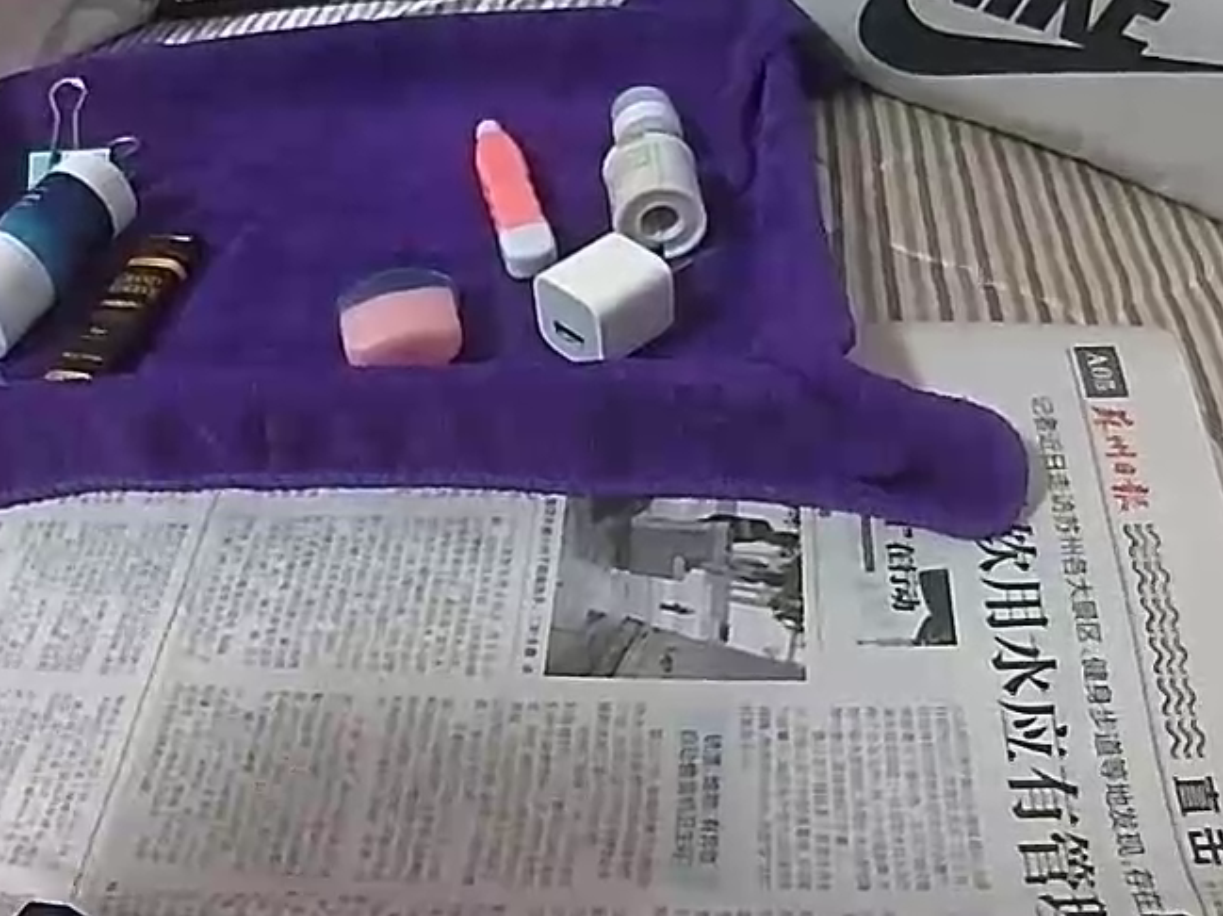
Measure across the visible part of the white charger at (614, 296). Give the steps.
Actual span: about 4.1 cm
Edges: (543, 336), (670, 266)
Span in pixels = sqrt((670 - 543)^2 + (336 - 266)^2) = 145 px
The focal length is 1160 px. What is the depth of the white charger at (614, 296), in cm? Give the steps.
Depth = focal length * actual span / span in pixels = 1160 * 4.1 / 145 = 32.8 cm
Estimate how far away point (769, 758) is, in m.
0.249
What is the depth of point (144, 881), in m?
0.235
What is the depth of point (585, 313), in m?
0.307
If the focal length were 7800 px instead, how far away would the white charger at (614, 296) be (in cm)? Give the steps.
Depth = focal length * actual span / span in pixels = 7800 * 4.1 / 145 = 220.6 cm
